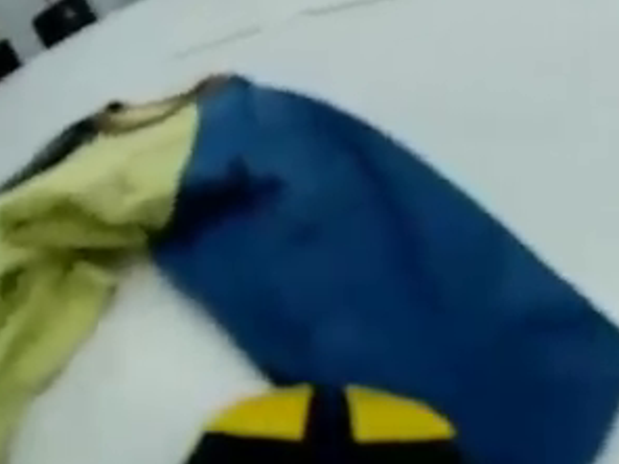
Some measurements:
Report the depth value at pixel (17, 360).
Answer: approx. 18.1 centimeters
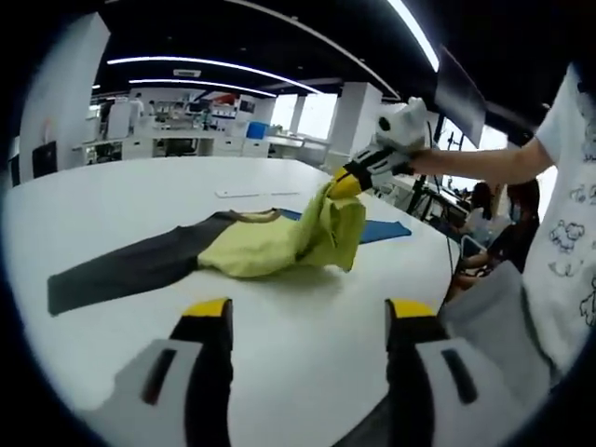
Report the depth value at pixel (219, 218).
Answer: approx. 40.9 centimeters
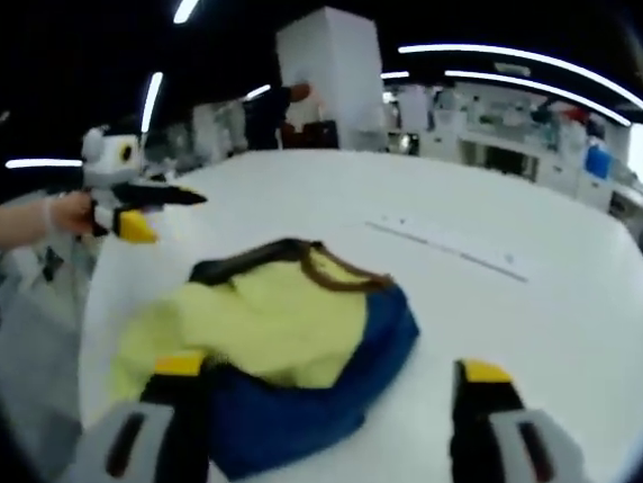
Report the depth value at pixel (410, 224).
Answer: approx. 40.8 centimeters
